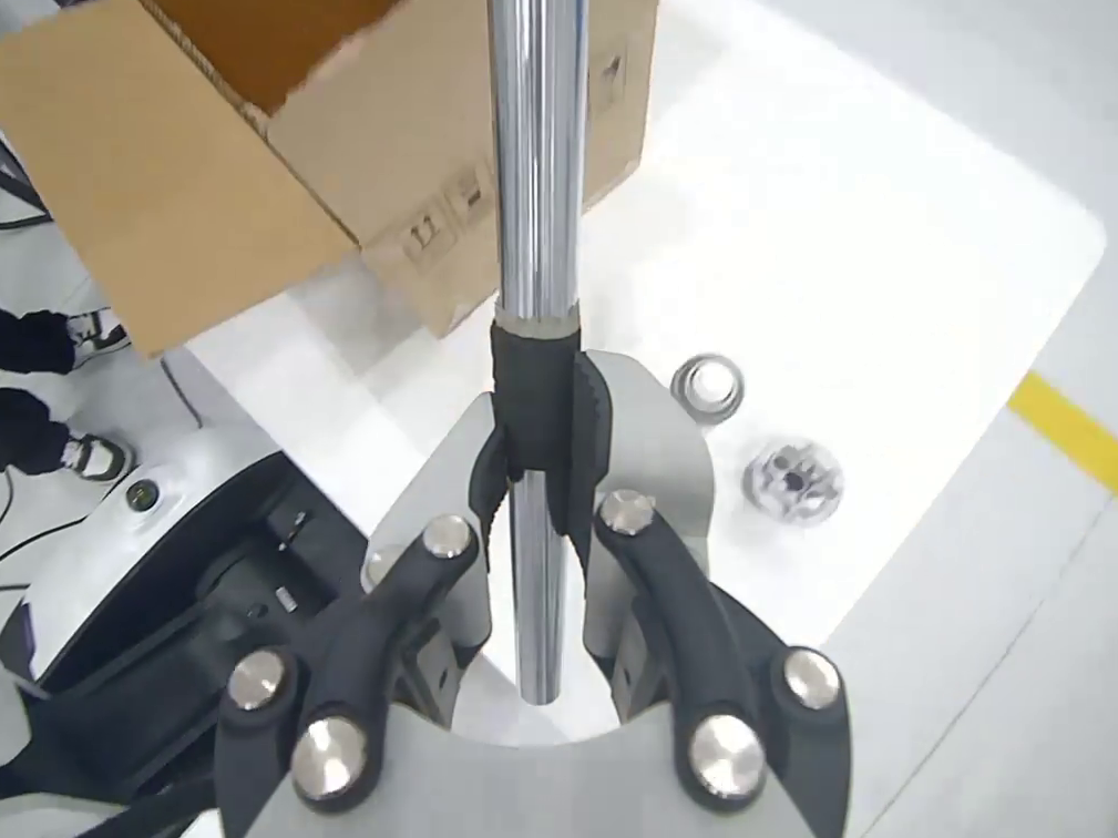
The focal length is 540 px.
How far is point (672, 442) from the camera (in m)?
0.10
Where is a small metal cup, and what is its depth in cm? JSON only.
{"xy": [707, 389], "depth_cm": 32.1}
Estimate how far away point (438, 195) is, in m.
0.31
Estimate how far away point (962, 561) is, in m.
0.90
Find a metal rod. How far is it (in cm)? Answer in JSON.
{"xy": [532, 62], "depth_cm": 8.2}
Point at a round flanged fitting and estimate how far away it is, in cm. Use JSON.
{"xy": [795, 482], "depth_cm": 34.8}
